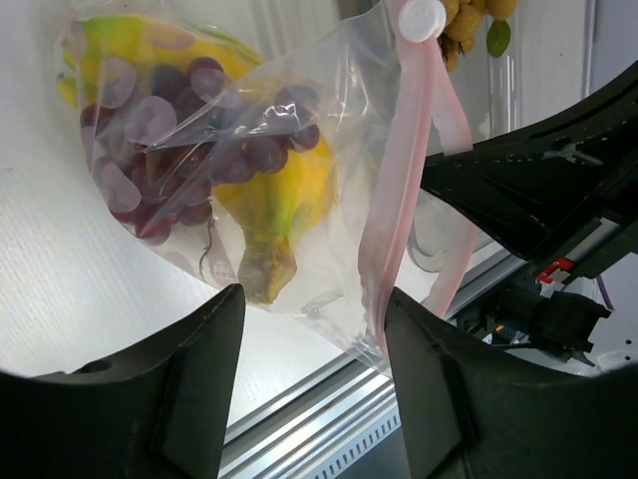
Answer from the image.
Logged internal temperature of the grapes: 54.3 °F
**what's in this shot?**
A clear bag holding grapes and yellow fruit that looks like bananas lies on a white surface, with black gripper parts around its pink-edged opening.

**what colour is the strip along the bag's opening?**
The strip is pale pink.

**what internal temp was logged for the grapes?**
The logged internal temperature of the grapes is 54.3 °F.

**does the camera sit more than 37 centimetres from the grapes at (x=170, y=161)
True or false?**
False

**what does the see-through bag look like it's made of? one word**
Plastic

